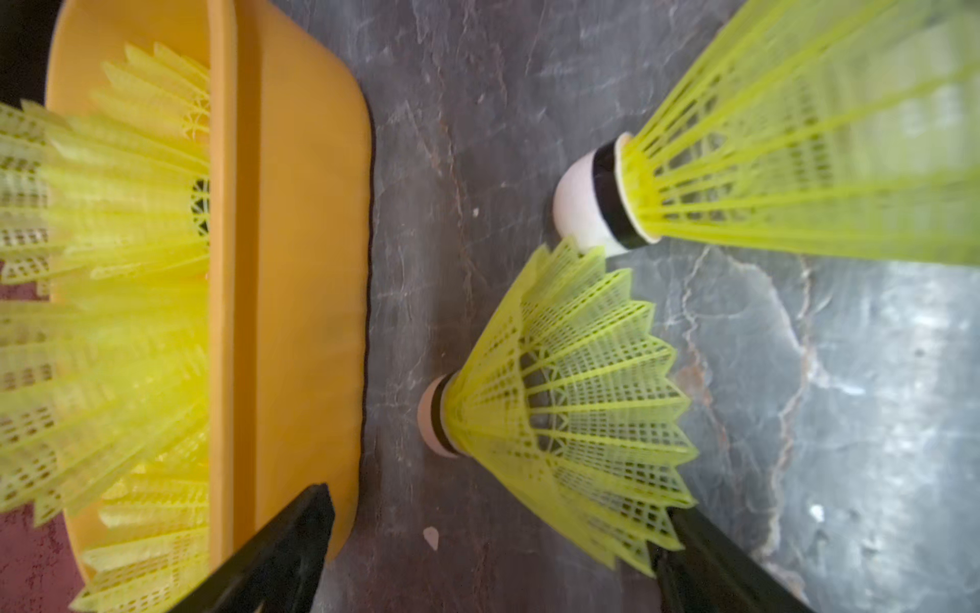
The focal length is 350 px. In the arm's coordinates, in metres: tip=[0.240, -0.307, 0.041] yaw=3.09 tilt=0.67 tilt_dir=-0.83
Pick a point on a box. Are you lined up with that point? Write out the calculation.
Box: at (302, 276)
Going straight down, the gripper lands at: (529, 453)
Gap right in the image ≈ -0.064 m
Gap up in the image ≈ 0.059 m
Image right, in the arm's axes = (cos(yaw), sin(yaw)) = (cos(3.09), sin(3.09)) = (-0.999, 0.052)
Image up, in the arm's axes = (-sin(yaw), cos(yaw)) = (-0.052, -0.999)
Move = gap right * image right + gap up * image up = -0.064 * (-0.999, 0.052) + 0.059 * (-0.052, -0.999) = (0.061, -0.062) m
Target = tip + move = (0.240, -0.307) + (0.061, -0.062) = (0.301, -0.369) m
Distance to move = sqrt(0.061^2 + (-0.062)^2) = 0.087 m
Lined up (within 0.02 m)? 0.087 >= 0.02, so no
